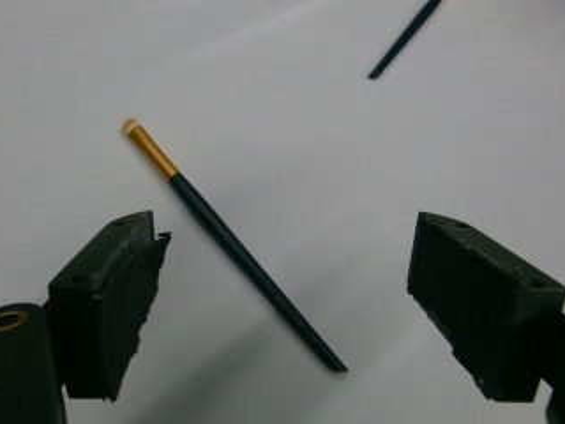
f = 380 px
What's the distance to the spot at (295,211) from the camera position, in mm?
Estimated at 184 millimetres.

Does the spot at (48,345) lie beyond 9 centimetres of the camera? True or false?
false

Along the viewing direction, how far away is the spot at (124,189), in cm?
17.6 centimetres from the camera.

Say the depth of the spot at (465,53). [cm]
Looks like 26.5 centimetres.

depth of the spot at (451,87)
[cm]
Estimated at 24.6 centimetres.

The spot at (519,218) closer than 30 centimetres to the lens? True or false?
true

